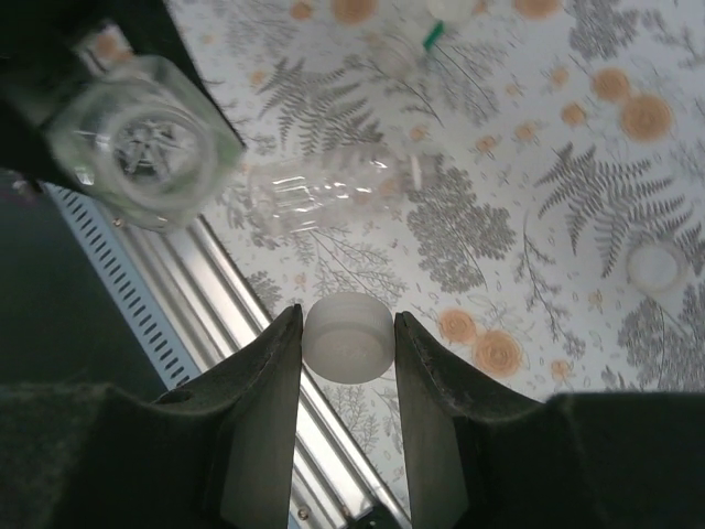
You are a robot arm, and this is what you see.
Measured in 3D, the distance from the point at (358, 465) to the point at (312, 130) is 321 millimeters.
From the camera, the point at (11, 375) is more distant than the point at (171, 73) by 319 millimeters.
The point at (19, 294) sits 490 millimeters from the camera.
From where the picture was taken, the point at (358, 465) is about 392 millimeters away.
Ranking the point at (232, 434) and the point at (370, 401) by depth, the farther comes out as the point at (370, 401).
The point at (312, 130) lies at roughly 430 millimeters from the camera.
Going straight from the point at (19, 294) to the point at (370, 401) covers 419 millimeters.
